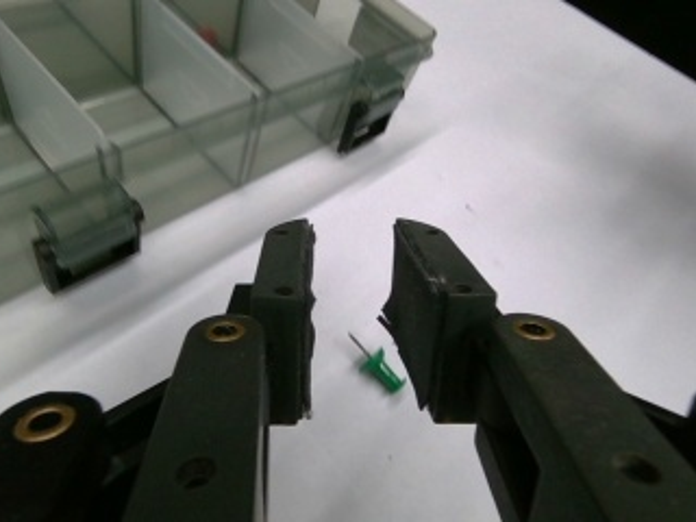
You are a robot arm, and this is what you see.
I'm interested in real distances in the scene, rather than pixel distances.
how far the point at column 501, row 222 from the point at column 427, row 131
~6 centimeters

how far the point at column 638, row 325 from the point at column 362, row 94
~15 centimeters

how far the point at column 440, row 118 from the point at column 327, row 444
~17 centimeters

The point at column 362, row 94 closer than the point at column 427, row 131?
Yes

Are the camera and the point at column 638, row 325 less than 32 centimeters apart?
Yes

